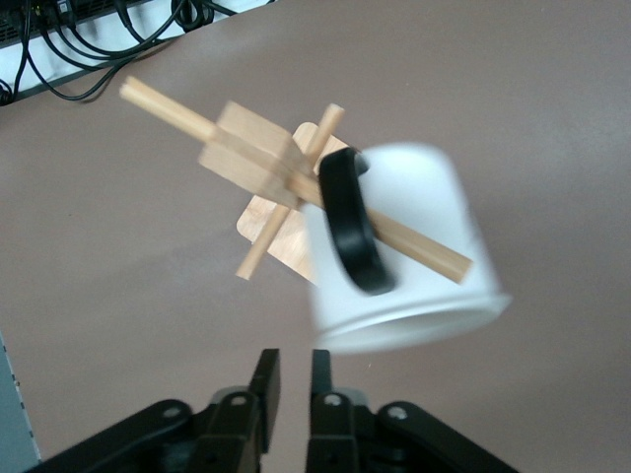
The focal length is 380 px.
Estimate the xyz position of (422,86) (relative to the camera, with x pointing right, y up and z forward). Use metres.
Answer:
(0.126, 0.187, 0.461)

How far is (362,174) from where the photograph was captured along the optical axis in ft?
0.563

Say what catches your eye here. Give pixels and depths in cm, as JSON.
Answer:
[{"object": "cup", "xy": [430, 197], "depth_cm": 17.4}]

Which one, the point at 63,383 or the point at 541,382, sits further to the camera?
the point at 63,383

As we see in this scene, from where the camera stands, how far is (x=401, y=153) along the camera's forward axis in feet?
0.608

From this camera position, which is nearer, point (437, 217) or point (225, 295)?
point (437, 217)

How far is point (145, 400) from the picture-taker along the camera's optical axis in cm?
49.3

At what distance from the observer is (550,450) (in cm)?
45.3

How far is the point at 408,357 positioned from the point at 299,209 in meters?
0.325

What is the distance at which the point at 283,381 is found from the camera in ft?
1.568

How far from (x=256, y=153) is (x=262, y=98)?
367 mm

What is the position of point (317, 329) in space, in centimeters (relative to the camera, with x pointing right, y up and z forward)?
(-0.1, -11.0, 47.3)

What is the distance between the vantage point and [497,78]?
45.3 cm

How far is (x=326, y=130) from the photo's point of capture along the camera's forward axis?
236 millimetres

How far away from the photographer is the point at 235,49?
47.9 centimetres

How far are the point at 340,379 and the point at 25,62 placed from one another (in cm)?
57.2

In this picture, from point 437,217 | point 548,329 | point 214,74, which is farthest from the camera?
point 214,74

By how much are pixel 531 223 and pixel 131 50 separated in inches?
21.07
